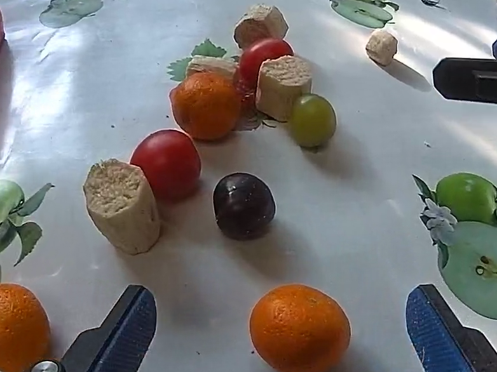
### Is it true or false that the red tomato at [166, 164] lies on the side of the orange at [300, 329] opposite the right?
true

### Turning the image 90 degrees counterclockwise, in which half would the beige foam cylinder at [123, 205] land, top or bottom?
bottom

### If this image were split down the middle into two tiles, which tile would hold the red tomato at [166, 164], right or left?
left

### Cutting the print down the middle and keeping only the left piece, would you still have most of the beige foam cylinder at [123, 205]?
yes

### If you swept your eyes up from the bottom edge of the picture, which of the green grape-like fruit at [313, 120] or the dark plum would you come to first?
the dark plum

